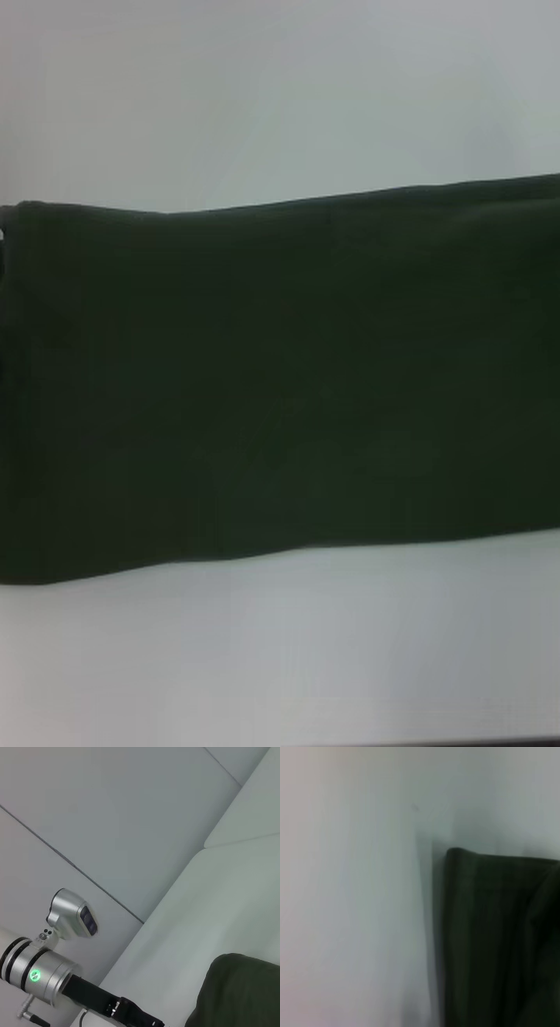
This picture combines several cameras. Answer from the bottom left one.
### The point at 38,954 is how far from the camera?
~54.3 centimeters

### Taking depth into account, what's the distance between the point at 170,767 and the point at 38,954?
~60.2 centimeters

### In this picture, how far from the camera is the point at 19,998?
~90.6 centimeters

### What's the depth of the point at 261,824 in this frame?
~82.3 centimeters

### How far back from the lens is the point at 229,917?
~68.9 centimeters

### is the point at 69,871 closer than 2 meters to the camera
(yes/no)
yes

